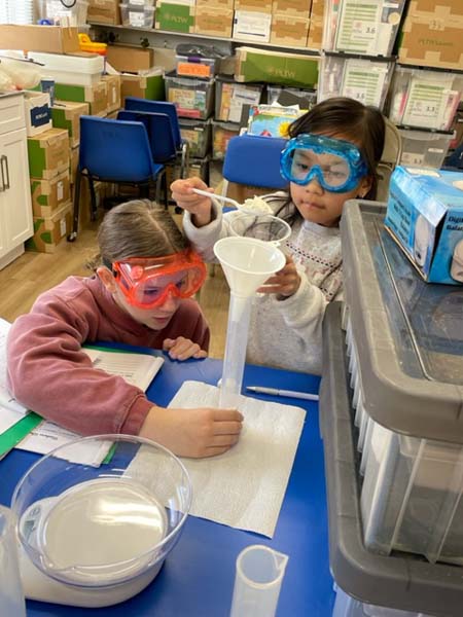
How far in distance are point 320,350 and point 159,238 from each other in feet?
1.35

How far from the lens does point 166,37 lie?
16.3 feet

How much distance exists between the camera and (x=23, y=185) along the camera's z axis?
10.6 feet

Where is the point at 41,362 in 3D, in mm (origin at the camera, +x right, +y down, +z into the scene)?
(-303, 86, 837)

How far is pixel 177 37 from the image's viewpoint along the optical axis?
4941 mm

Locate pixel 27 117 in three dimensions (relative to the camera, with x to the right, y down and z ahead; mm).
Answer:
(-1230, -1150, 3160)

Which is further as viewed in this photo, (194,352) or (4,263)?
(4,263)

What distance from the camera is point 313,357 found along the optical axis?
114 cm

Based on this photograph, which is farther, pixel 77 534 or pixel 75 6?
pixel 75 6

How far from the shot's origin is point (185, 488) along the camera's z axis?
2.21 feet

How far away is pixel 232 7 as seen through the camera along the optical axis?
450 cm

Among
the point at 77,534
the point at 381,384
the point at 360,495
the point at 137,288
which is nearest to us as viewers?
the point at 381,384

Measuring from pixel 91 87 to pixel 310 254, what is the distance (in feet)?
10.5

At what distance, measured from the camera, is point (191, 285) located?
103 centimetres

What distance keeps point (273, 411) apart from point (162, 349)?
0.34 meters

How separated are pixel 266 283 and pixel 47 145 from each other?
2.84 metres

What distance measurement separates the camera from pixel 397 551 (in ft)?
1.47

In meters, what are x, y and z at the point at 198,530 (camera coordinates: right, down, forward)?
(-0.04, 0.28, 0.66)

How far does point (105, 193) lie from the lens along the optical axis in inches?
178

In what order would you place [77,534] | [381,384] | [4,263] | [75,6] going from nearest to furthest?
[381,384]
[77,534]
[4,263]
[75,6]

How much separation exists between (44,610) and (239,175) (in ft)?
7.41

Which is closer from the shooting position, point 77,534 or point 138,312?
point 77,534

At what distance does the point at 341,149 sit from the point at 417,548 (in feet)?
2.67
